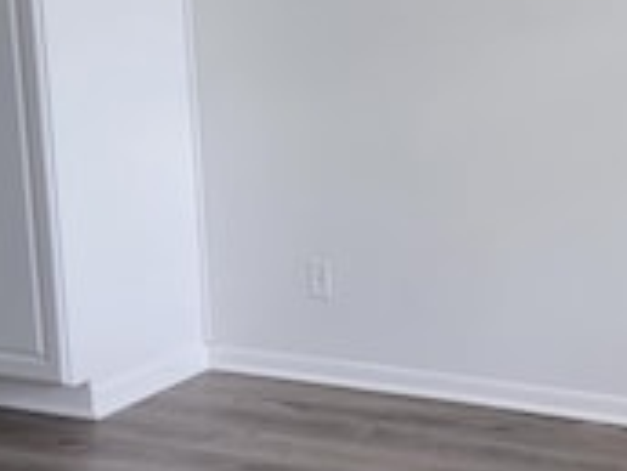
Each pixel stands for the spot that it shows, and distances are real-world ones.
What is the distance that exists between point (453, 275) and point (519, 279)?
21 cm

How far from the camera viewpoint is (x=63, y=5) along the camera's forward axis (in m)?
4.64

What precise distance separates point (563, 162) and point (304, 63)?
2.79 ft

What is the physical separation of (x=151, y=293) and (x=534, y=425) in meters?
1.22

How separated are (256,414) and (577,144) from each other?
120cm

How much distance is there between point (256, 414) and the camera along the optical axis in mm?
4842

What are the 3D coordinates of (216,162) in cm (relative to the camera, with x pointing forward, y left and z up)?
(513, 28, 22)

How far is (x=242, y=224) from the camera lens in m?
5.13

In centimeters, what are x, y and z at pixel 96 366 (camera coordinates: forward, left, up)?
(489, 59, -36)

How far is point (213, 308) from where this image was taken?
5269 mm

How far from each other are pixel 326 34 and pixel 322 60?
0.08 m

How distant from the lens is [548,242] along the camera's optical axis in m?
4.54

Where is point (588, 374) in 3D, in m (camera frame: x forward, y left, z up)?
(4.57, -0.74, -0.38)

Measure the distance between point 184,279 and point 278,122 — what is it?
585 millimetres

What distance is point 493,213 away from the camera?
4.62m

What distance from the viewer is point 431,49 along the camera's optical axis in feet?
15.1

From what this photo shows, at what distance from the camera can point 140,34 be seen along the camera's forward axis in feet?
16.1

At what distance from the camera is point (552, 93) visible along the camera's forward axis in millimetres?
4420
